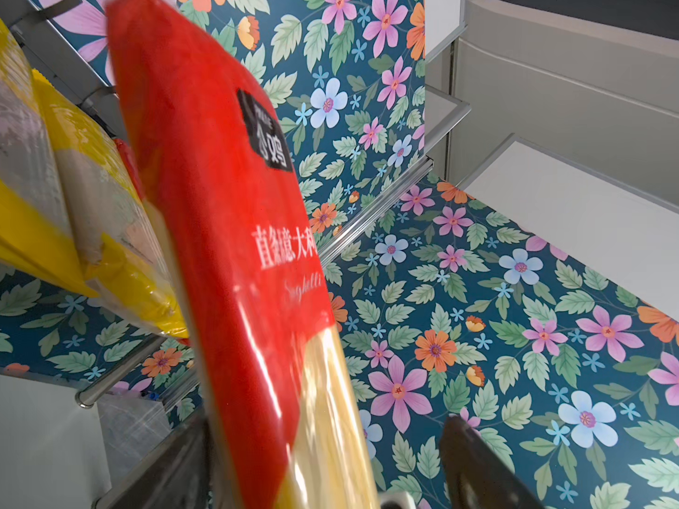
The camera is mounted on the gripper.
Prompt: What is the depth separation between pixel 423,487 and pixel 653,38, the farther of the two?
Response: around 65.5 cm

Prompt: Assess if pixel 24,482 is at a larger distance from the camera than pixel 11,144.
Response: yes

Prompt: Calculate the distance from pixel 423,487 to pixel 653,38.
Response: around 173.2 cm

